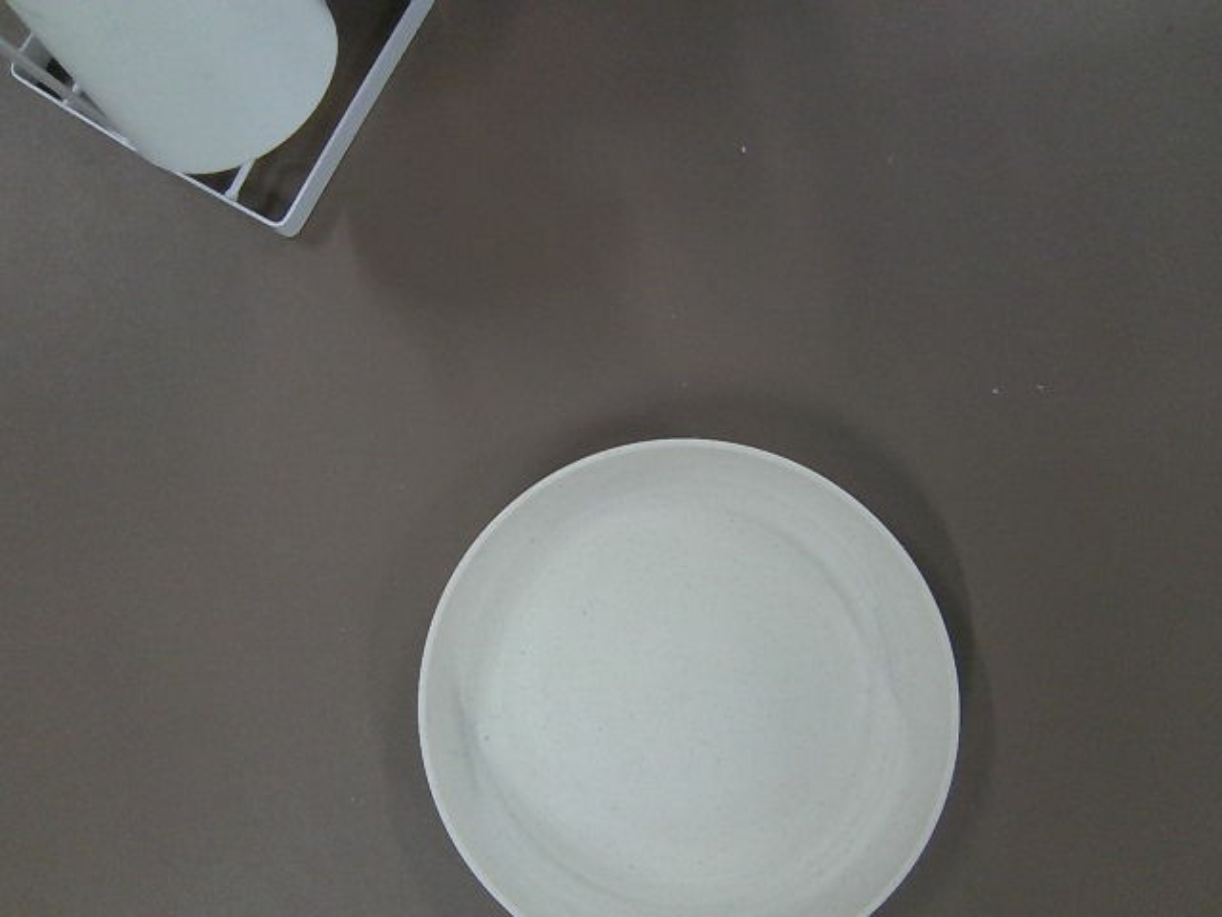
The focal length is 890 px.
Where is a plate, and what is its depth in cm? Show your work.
Pixel: (690, 692)
Edges: (421, 678), (955, 678)
Size in the image = 955 - 421 = 534 px
Actual size: about 20.1 cm
Distance = focal length * actual size / size in the image = 890 * 20.1 / 534 = 33.5 cm
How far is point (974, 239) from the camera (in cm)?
36.5
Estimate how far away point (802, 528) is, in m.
0.351
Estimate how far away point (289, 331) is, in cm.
37.0
